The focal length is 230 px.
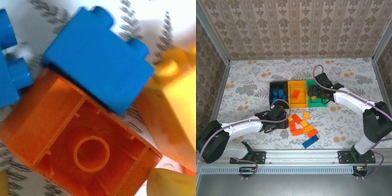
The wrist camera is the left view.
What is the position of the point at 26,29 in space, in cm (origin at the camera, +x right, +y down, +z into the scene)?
(-3.0, -2.9, 9.3)

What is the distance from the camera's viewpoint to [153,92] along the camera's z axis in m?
0.085

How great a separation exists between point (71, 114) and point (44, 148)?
0.046 feet

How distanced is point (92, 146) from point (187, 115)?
0.035m

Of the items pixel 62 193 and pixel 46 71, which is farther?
pixel 62 193

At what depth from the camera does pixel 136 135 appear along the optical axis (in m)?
0.085

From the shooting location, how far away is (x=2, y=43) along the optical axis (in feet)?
0.242

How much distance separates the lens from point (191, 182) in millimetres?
81

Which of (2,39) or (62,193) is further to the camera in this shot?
(62,193)

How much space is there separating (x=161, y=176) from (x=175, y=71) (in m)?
0.038

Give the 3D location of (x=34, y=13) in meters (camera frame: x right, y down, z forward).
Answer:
(-0.026, -0.036, 0.094)

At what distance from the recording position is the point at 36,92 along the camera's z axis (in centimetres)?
7.8

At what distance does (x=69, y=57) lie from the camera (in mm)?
68

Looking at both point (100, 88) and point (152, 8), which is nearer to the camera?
point (100, 88)

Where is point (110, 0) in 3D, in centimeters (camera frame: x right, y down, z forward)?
(0.5, -4.3, 10.3)

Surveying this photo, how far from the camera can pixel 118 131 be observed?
8.9 centimetres

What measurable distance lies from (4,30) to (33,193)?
0.070 meters

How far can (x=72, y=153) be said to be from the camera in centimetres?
8.2

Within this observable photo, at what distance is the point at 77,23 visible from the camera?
68mm

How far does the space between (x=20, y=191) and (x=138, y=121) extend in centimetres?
6.2

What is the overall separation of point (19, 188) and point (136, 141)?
55mm
